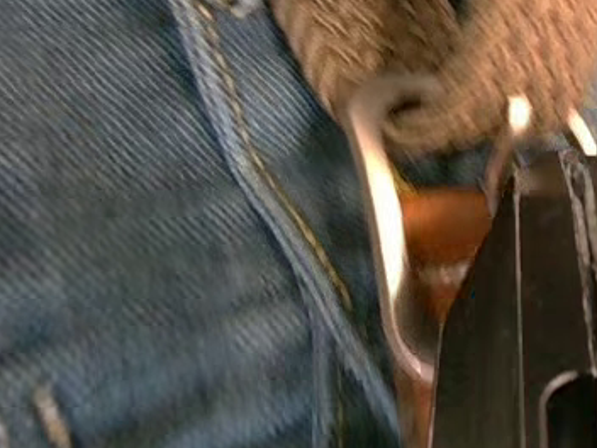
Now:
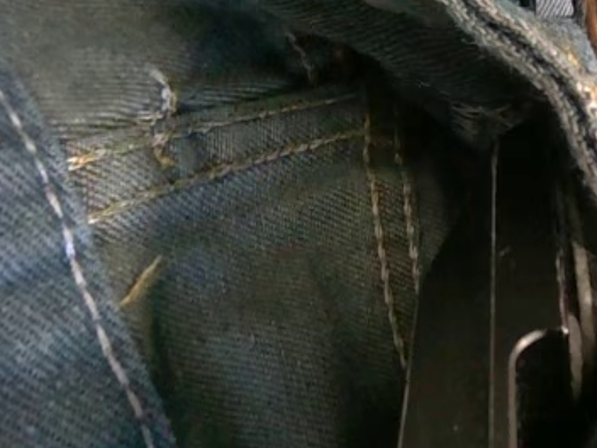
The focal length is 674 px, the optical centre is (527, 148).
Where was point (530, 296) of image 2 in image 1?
on the gripper
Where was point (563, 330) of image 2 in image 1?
on the gripper
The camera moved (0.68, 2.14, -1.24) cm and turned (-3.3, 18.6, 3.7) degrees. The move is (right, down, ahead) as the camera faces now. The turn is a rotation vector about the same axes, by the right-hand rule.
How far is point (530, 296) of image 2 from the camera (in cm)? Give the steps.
Match in image 1: it moves with the camera, so can't triangulate
Estimated depth: about 5.9 cm
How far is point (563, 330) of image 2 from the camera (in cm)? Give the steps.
Match in image 1: it moves with the camera, so can't triangulate
Estimated depth: about 5.7 cm
